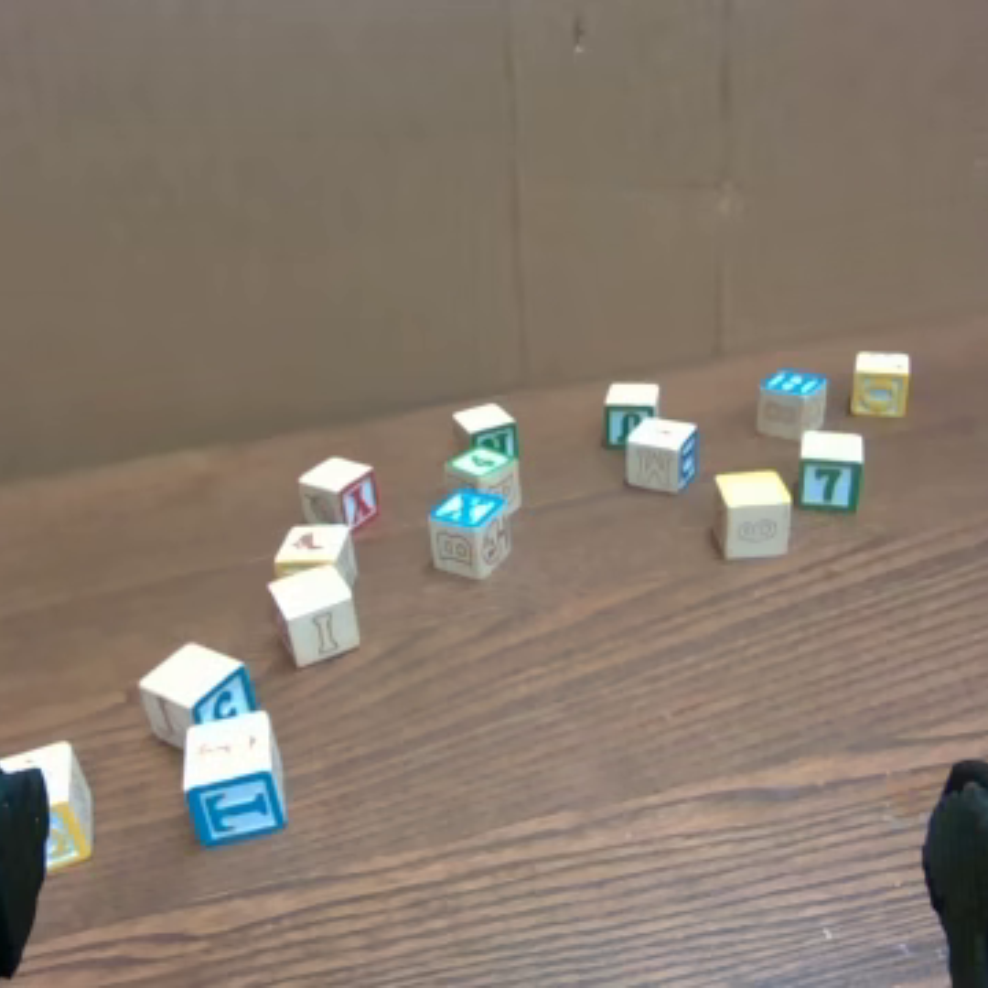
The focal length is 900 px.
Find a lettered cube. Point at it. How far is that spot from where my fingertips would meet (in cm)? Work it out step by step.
Where the fingertips would meet: at (441, 811), depth ≈ 9.5 cm
Lettered cube: at (237, 800), depth ≈ 30.3 cm
Ahead = object depth - fingertip depth = 30.3 - 9.5 = 20.8 cm
Right of the fingertips ≈ -7.2 cm
Down from the fingertips ≈ 7.0 cm
Distance = √(ahead² + right² + down²) = √(20.8² + (-7.2)² + 7.0²) = 23.1 cm
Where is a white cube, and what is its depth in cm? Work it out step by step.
Pixel: (316, 605)
Opposite edges: (302, 571), (331, 657)
Size in pixels = √((331 - 302)² + (657 - 571)²) = 91 px
Physical size ≈ 4.0 cm
Distance from the camera = focal length · physical size / size in pixels = 900 · 4.0 / 91 = 39.6 cm
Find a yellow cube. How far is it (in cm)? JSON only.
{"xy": [882, 369], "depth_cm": 54.0}
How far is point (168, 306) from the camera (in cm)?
58.9
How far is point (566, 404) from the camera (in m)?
0.61
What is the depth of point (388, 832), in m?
0.31
